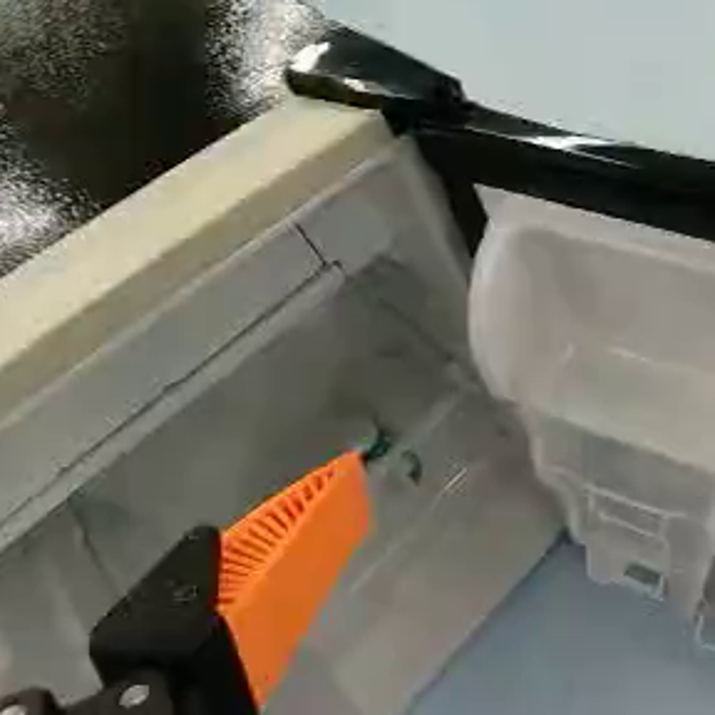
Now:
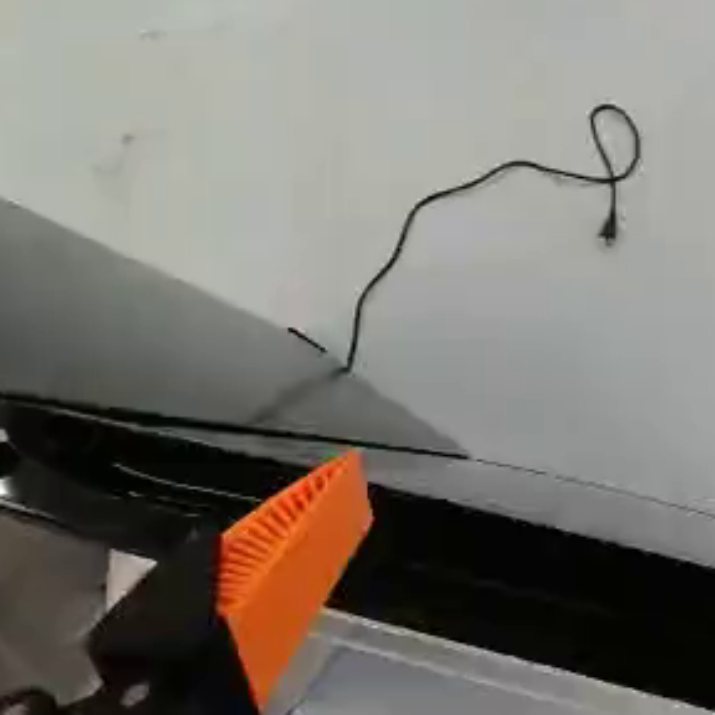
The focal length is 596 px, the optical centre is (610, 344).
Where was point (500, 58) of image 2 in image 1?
hidden
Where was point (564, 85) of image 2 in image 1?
hidden
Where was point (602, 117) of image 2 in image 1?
out of view
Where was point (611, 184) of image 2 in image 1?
out of view
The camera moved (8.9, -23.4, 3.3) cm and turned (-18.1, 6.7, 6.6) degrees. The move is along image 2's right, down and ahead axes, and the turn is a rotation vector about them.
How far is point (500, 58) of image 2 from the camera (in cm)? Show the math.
Match in image 1: hidden, so can't triangulate
Depth ≈ 117.9 cm
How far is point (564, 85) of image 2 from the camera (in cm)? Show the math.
Match in image 1: hidden, so can't triangulate
Depth ≈ 116.4 cm
